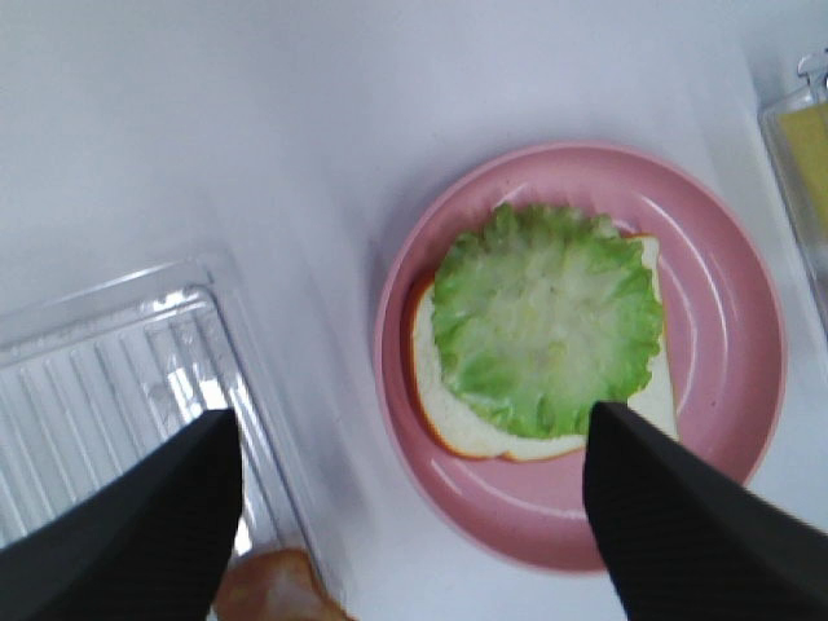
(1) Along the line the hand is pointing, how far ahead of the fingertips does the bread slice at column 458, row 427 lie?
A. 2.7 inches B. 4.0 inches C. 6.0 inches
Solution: C
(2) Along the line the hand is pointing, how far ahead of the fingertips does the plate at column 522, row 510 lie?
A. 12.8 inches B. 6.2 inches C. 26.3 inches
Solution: B
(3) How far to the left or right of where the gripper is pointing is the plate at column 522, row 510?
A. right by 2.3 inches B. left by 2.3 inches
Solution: A
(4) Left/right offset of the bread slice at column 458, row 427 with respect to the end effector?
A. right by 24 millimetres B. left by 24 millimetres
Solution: A
